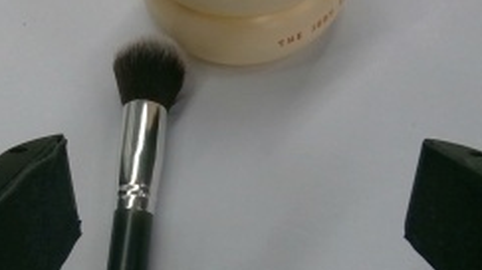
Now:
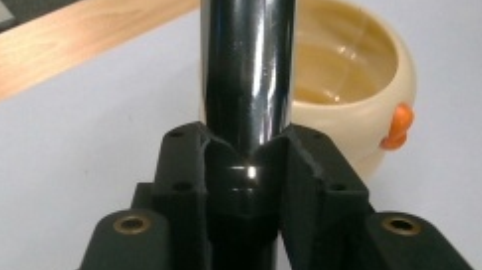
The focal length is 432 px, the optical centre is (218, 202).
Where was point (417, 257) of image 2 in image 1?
on the gripper
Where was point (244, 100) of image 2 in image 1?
moved
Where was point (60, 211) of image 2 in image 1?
out of view
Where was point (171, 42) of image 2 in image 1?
out of view
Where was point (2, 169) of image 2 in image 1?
out of view
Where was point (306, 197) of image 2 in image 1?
on the gripper
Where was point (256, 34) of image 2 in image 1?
out of view
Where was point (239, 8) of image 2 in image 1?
out of view
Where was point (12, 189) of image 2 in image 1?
out of view
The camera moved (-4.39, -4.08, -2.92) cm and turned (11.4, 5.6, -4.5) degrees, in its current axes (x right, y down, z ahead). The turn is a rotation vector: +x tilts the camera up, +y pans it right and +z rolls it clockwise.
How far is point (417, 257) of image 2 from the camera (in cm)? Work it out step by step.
Match in image 1: it moves with the camera, so can't triangulate
Estimated depth ~ 7.1 cm
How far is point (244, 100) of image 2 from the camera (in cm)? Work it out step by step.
Match in image 1: it moved, so can't triangulate
Estimated depth ~ 10.3 cm
